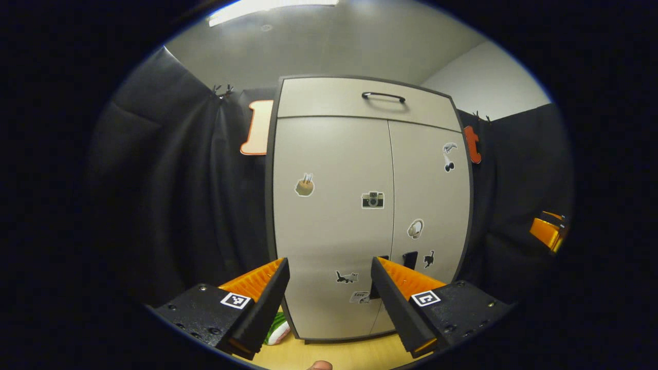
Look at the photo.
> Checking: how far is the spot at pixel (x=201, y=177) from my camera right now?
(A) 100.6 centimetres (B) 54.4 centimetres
B
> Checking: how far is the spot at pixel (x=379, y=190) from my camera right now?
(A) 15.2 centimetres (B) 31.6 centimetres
B
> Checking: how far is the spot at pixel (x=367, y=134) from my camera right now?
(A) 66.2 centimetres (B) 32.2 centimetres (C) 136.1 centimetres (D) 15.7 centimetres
B
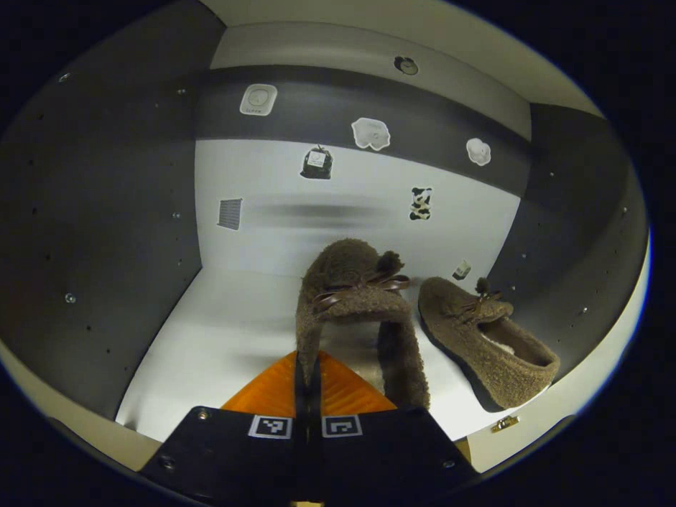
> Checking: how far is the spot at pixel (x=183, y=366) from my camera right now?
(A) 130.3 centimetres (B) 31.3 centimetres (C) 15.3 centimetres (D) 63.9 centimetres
C
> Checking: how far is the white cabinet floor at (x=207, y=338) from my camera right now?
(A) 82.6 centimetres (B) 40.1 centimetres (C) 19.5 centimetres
C
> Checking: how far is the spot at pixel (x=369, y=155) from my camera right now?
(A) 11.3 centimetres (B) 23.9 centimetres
B
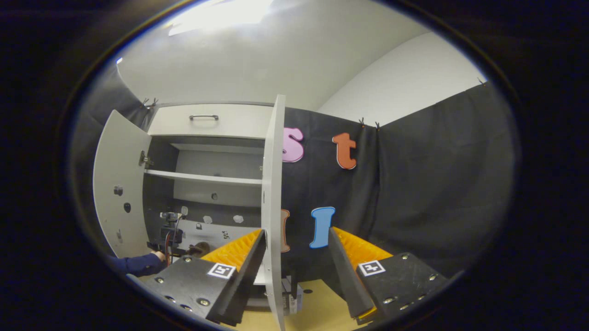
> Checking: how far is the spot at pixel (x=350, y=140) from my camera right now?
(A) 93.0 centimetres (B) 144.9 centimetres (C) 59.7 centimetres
A
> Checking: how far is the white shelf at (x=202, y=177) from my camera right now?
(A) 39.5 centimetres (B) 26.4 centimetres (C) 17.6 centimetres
A
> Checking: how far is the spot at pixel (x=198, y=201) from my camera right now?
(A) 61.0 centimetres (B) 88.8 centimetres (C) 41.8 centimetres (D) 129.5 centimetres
A
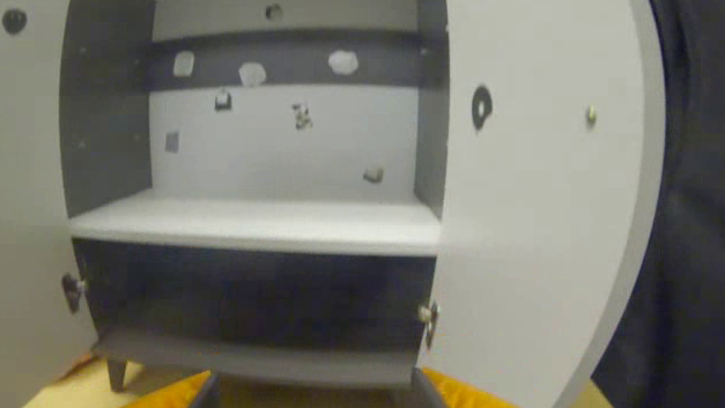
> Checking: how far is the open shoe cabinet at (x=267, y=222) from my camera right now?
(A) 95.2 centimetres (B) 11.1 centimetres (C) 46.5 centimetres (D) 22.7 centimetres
C
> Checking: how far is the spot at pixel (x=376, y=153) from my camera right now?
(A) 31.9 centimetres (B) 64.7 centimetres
B
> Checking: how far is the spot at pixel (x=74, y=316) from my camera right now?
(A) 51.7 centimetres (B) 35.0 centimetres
B
